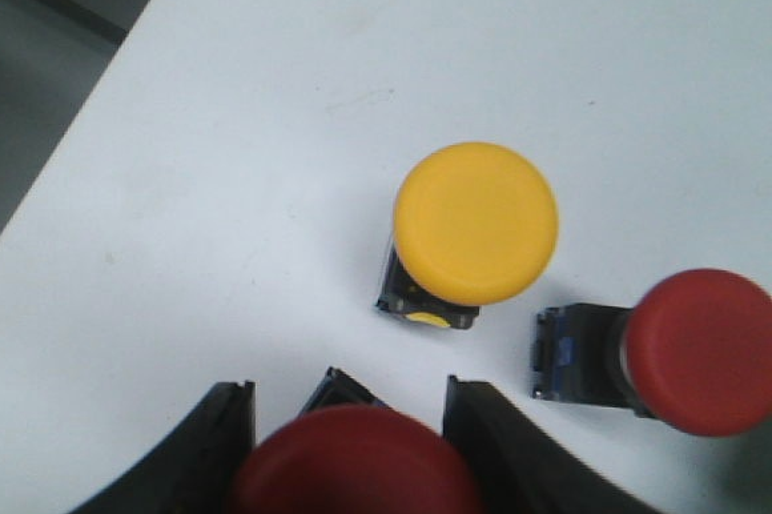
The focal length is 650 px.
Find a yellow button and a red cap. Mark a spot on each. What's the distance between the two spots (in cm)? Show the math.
Yellow button: pixel (474, 215), depth ≈ 15.0 cm
Red cap: pixel (699, 330), depth ≈ 14.9 cm
Difference in the image plane ≈ 5.7 cm
Depth difference = 15.0 − 14.9 = 0.1 cm
Distance = √(difference in the image plane² + depth difference²) = √(5.7² + 0.1²) = 5.7 cm
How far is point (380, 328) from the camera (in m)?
0.222
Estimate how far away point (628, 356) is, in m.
0.151
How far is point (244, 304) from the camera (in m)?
0.221
